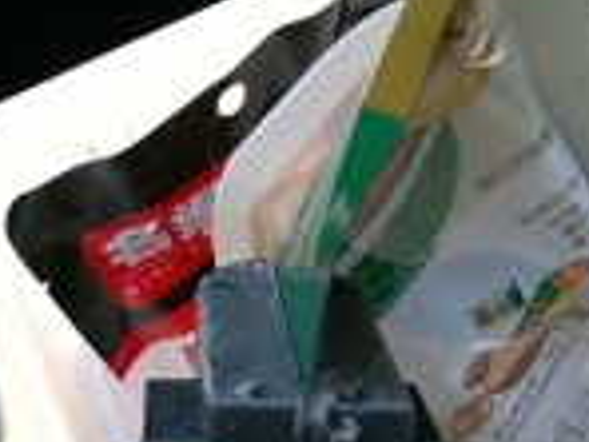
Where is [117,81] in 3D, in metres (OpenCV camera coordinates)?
(-0.115, -0.089, 0.552)

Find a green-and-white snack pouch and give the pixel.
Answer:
(519, 284)

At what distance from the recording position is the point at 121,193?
191 millimetres

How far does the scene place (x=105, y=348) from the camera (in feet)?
0.704

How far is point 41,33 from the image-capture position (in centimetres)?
95.8

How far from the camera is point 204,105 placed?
0.190 meters

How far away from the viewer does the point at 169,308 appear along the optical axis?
0.222m

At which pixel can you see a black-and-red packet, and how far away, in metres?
(141, 240), 0.205 metres

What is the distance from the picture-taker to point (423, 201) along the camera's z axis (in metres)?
0.125

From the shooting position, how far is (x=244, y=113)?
0.650 feet

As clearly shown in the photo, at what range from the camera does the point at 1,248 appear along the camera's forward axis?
1.405 feet

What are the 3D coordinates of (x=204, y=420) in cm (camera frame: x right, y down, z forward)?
(-0.8, 1.8, 7.8)
